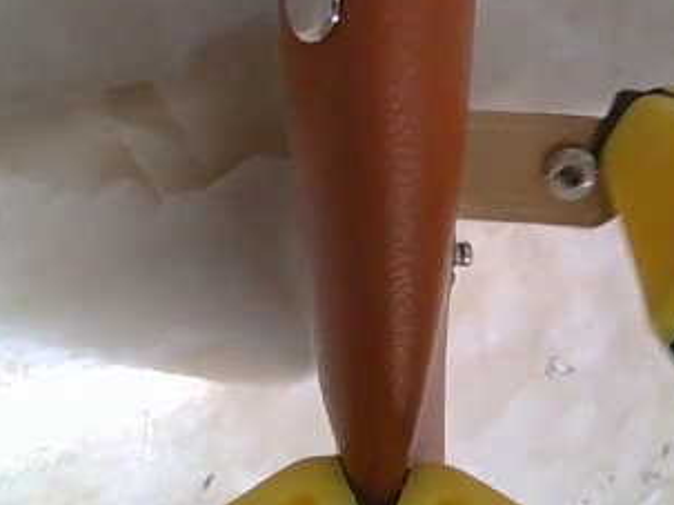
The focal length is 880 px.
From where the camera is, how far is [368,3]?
0.07m

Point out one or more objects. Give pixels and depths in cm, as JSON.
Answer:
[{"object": "small metal snap stud", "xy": [314, 1], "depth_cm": 7.7}, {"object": "card holder", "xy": [374, 143], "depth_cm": 7.8}]

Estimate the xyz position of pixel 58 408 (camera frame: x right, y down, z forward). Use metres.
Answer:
(-0.046, 0.026, 0.148)

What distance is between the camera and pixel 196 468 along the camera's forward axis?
170 millimetres

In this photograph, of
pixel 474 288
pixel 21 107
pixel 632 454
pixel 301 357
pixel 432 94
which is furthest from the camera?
pixel 632 454

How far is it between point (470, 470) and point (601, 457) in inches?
2.40

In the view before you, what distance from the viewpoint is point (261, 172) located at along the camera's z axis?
0.16 m

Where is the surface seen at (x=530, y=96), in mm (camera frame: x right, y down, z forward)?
(45, -36, 198)

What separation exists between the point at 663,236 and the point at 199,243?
0.257 feet

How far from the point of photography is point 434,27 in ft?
0.25

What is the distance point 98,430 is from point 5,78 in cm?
6.2

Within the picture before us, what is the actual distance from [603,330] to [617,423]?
36mm

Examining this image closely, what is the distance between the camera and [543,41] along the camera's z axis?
0.20 metres

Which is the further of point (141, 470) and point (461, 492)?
point (141, 470)

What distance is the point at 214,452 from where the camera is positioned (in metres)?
0.17

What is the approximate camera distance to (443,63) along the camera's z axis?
0.258ft

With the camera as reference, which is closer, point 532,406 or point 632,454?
point 532,406

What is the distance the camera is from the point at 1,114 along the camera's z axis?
128mm
